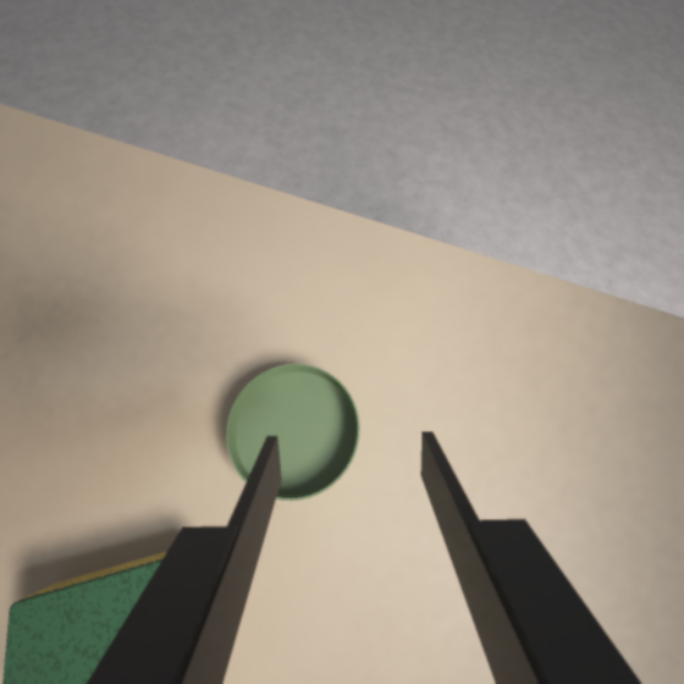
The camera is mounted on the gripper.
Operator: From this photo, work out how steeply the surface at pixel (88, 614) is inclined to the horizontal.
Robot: 0 degrees
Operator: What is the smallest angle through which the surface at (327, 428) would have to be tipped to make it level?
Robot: 0 degrees
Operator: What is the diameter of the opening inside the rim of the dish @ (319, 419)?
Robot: 105 mm
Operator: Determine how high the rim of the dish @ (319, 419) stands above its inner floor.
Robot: 21 mm
